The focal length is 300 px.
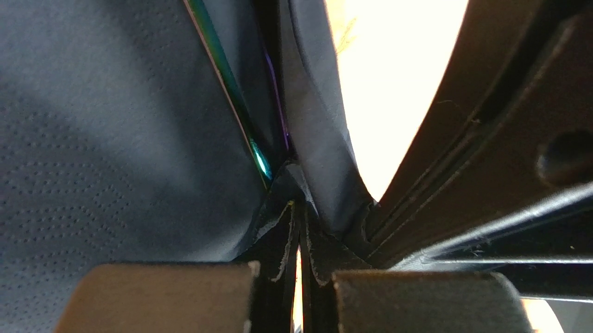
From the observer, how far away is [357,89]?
15.7 centimetres

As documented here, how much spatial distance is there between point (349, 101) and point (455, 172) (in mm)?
99

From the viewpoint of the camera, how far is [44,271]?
0.259ft

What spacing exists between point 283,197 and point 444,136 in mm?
81

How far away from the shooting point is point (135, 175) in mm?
86

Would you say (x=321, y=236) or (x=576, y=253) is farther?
(x=321, y=236)

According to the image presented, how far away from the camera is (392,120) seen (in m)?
0.209

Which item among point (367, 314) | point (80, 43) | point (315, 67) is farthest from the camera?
point (315, 67)

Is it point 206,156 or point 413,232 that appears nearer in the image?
point 413,232

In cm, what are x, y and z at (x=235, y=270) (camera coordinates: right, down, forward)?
(-0.7, 1.1, 3.3)

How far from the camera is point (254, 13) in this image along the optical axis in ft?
0.302

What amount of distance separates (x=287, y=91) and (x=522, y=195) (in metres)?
0.061

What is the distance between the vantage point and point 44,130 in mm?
65

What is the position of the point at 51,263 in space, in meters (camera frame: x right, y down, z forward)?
(-0.066, 0.025, 0.079)

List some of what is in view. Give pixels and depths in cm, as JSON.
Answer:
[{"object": "sheet", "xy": [104, 139], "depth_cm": 7.6}]

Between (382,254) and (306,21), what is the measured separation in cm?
6.5

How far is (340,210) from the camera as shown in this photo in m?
0.099

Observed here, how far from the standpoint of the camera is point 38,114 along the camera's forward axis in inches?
2.50
